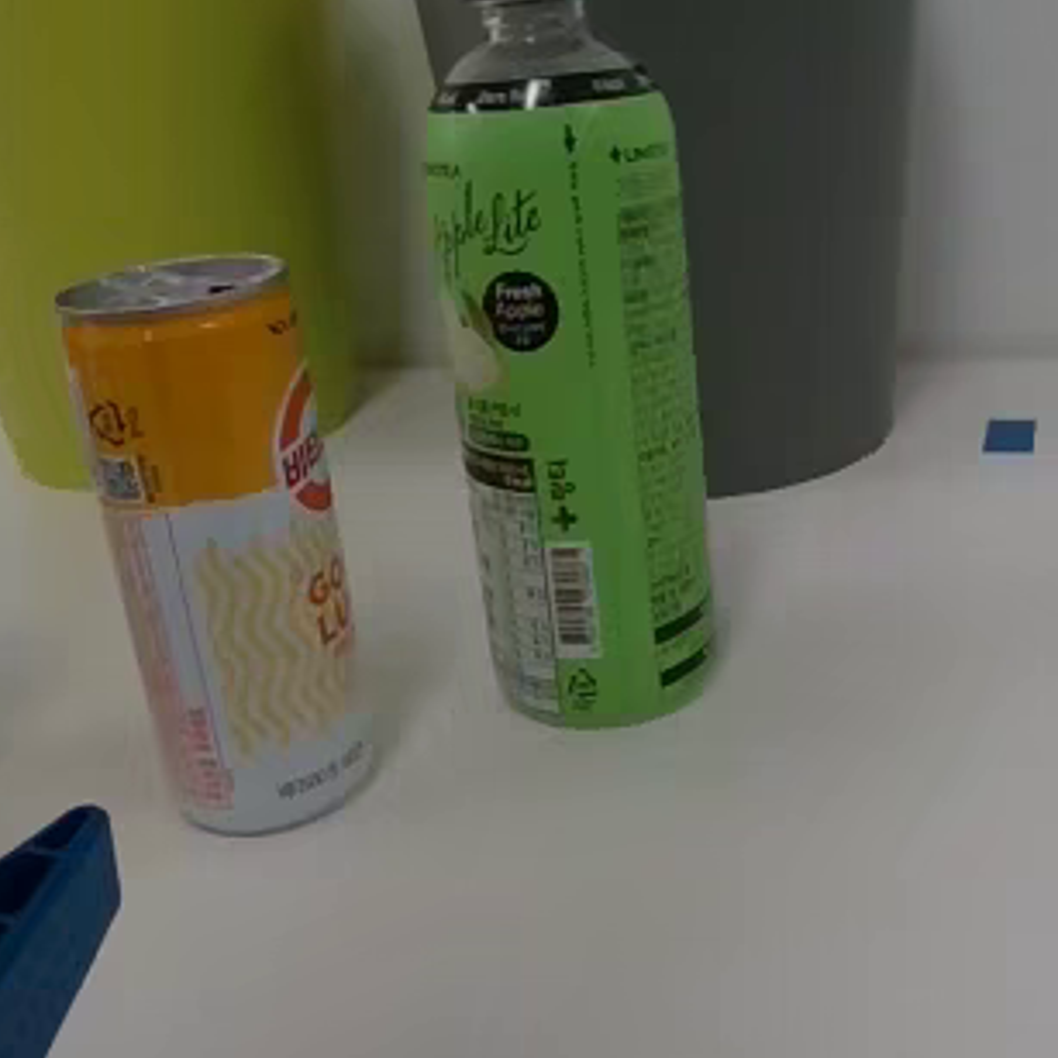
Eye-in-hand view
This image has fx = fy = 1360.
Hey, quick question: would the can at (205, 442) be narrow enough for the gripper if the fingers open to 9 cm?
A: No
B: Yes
B
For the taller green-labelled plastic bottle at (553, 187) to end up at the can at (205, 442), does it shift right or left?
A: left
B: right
A
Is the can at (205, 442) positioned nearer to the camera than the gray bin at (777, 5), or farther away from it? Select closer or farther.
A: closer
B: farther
A
